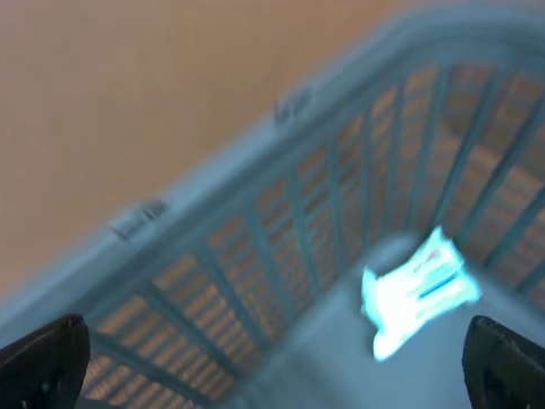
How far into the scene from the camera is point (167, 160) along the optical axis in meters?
0.31

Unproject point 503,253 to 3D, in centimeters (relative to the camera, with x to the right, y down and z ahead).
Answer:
(22.5, 4.8, 35.6)

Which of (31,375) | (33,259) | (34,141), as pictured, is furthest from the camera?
(33,259)

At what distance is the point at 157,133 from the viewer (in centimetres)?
28.7

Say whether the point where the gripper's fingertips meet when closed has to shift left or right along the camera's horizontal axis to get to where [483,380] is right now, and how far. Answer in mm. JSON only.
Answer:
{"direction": "right", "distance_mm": 50}

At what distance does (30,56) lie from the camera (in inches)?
8.37

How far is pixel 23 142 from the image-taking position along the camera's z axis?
23.4cm

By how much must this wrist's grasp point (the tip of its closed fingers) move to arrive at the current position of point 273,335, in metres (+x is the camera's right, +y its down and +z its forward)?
(0.002, 0.088, 0.248)

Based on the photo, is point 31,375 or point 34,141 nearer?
point 31,375

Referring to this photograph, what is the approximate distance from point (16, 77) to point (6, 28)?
27 mm

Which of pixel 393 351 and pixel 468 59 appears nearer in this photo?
pixel 468 59

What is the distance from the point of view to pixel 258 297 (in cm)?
28.8

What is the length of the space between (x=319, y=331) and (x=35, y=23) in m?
0.35

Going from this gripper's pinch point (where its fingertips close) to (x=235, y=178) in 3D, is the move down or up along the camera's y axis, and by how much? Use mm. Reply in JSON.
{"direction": "up", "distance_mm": 48}

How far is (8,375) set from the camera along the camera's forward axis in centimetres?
6.8

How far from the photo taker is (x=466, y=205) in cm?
35.5

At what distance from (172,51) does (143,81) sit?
0.03 meters

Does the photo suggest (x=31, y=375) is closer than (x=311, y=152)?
Yes

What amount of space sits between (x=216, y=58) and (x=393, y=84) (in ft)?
0.45

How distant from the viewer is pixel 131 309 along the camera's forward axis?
0.20 meters

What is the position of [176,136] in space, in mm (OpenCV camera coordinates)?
(-78, -55, 299)

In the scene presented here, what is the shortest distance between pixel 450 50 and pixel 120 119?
0.771 feet

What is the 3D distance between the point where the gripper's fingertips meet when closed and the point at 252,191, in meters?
0.13

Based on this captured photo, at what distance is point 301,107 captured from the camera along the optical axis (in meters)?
0.21

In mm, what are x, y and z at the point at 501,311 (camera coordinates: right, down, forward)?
(237, 111, 379)

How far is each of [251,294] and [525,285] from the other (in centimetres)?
27.5

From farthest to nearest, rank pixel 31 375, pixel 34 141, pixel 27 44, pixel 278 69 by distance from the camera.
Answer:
pixel 278 69 > pixel 34 141 > pixel 27 44 > pixel 31 375
